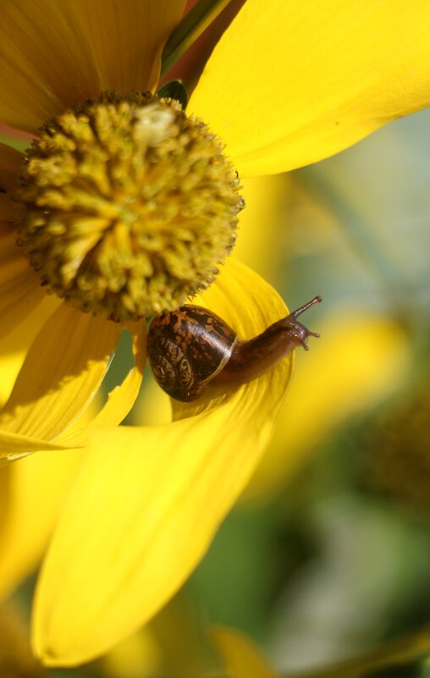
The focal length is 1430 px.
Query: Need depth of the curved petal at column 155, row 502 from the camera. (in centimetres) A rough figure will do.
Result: 11 centimetres
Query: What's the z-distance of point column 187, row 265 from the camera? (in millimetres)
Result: 120 millimetres
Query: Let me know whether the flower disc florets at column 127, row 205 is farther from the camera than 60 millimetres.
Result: yep
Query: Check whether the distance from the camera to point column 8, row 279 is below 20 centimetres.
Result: yep
